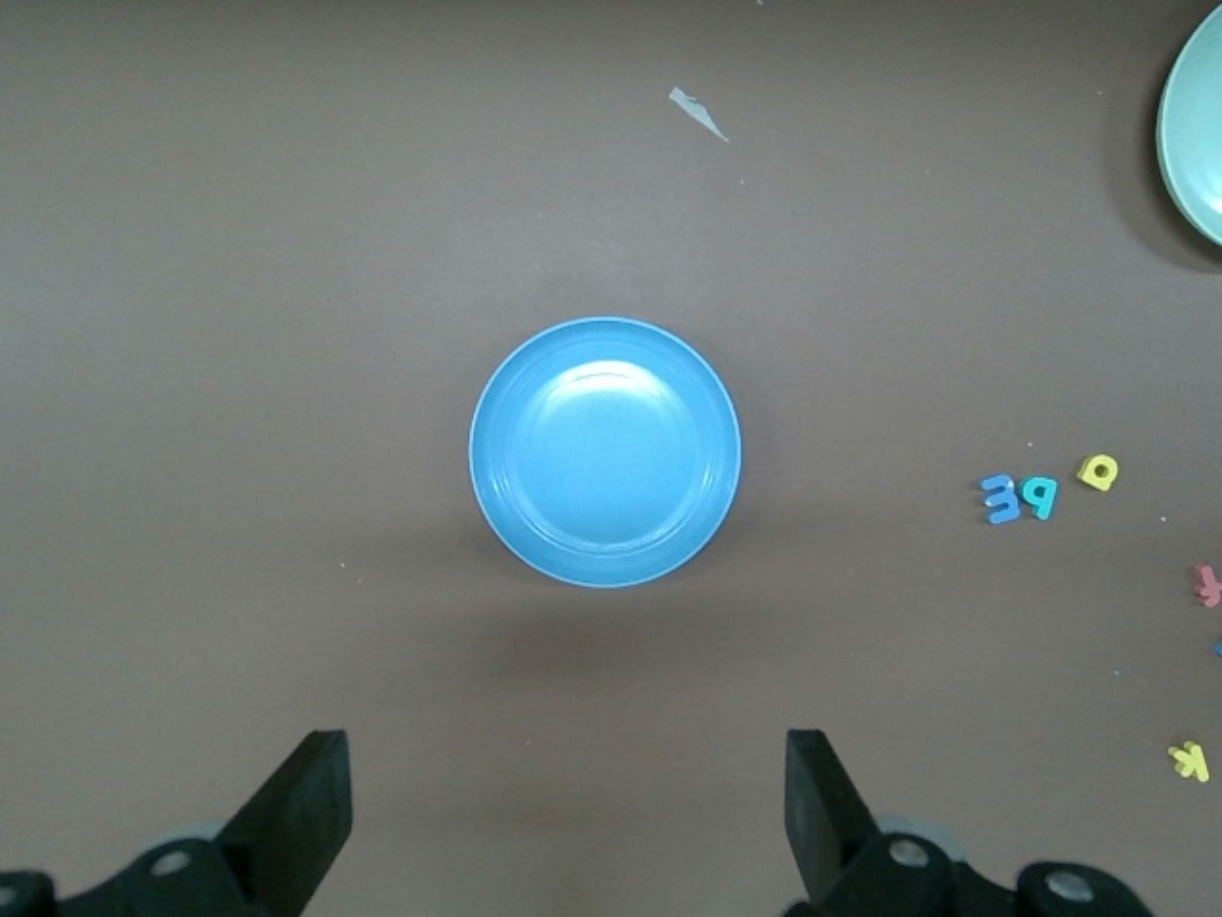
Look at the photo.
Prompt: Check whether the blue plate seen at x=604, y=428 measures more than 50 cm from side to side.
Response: no

